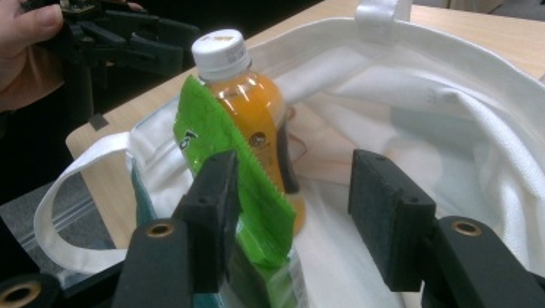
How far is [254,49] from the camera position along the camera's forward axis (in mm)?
238

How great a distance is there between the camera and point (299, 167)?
0.982ft

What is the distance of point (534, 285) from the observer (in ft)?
0.17

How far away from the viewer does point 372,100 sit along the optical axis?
23.9 centimetres

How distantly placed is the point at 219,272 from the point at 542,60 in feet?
1.55

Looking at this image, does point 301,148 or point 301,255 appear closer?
point 301,255

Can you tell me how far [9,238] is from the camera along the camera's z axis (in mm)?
388

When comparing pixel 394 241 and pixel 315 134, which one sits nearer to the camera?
pixel 394 241

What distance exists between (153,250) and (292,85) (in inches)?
8.19

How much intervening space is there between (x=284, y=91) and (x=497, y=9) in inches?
84.63

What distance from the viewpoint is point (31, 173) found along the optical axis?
1083 mm

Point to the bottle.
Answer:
(252,103)

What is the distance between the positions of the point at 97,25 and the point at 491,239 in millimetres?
314

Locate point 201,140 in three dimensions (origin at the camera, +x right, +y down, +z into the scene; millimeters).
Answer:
(-35, -7, 156)

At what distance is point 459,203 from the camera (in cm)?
23.9

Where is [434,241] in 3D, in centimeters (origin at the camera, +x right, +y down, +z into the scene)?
(3.5, 1.9, 6.9)

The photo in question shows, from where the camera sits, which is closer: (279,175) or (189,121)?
(189,121)

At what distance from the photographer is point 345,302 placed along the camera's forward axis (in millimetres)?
223
